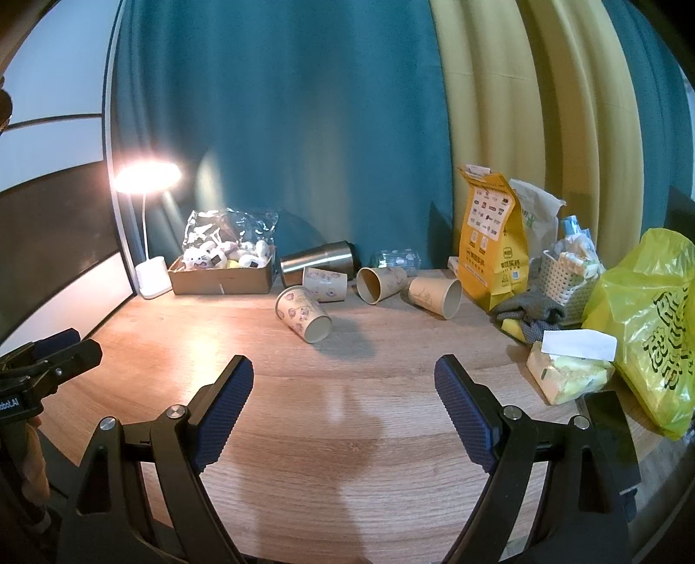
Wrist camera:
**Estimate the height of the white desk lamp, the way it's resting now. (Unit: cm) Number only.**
31.1

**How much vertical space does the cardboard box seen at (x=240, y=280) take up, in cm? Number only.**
5.0

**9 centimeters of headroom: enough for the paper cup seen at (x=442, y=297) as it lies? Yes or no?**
Yes

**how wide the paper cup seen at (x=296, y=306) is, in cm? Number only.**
5.8

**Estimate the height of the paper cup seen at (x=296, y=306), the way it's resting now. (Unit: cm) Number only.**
6.1

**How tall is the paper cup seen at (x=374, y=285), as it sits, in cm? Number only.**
6.2

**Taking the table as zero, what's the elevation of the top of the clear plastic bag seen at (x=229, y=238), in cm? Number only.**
16.1

